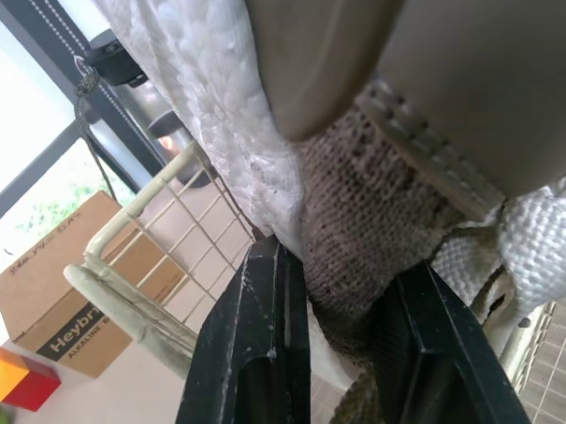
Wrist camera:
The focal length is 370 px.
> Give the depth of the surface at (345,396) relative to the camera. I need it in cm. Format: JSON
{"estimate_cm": 8.1}
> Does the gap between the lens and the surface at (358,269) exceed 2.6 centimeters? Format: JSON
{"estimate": true}
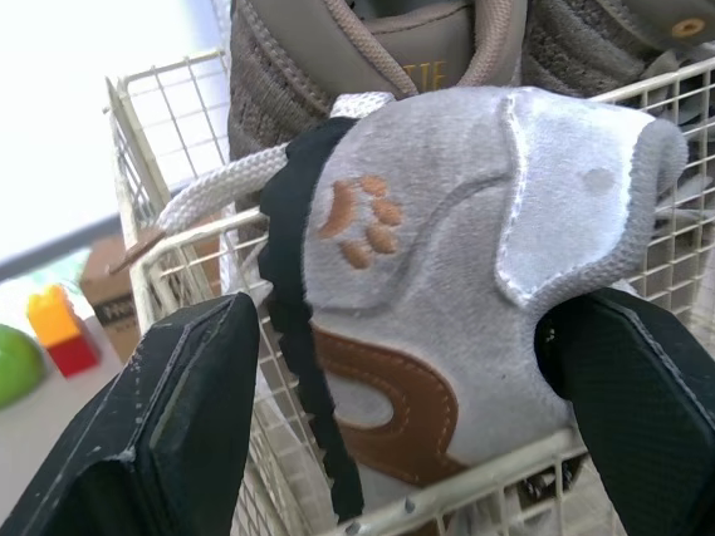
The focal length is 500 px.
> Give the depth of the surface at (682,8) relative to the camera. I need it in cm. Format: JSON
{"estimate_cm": 14.9}
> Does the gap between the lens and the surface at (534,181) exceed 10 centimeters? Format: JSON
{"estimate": false}
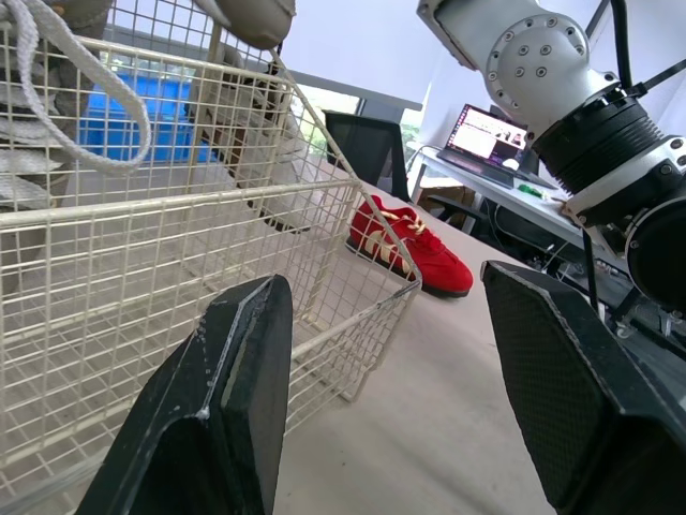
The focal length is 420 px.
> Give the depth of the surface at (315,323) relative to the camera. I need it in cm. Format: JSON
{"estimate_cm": 35.0}
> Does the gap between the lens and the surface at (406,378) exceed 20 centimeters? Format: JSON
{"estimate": true}
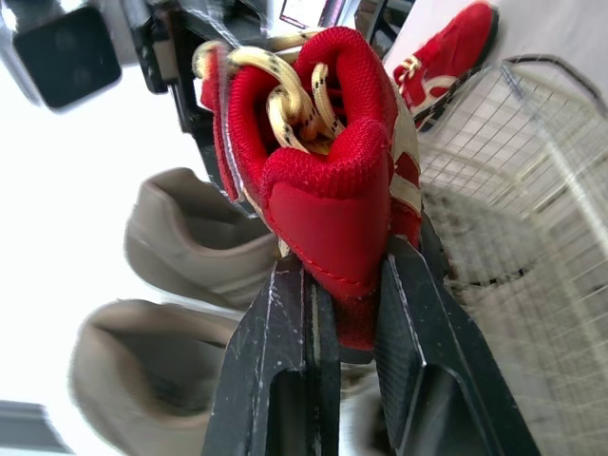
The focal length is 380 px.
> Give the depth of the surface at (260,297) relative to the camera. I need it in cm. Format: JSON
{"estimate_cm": 6.7}
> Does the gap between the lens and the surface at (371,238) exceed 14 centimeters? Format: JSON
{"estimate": false}
